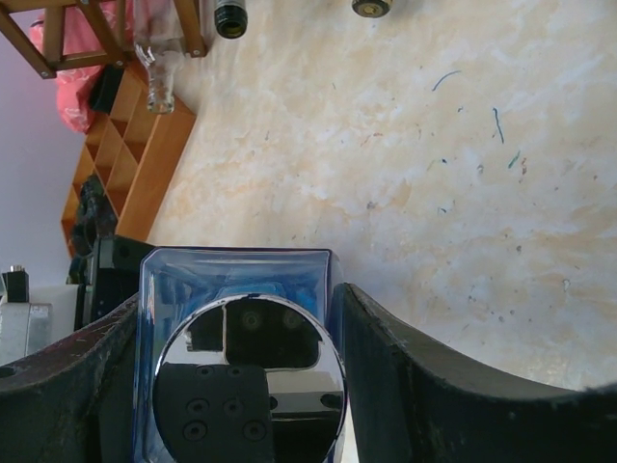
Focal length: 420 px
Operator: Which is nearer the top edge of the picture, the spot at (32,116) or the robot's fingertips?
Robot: the spot at (32,116)
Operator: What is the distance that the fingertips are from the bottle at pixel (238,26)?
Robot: 290 millimeters
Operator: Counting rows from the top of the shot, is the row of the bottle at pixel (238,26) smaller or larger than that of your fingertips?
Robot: smaller
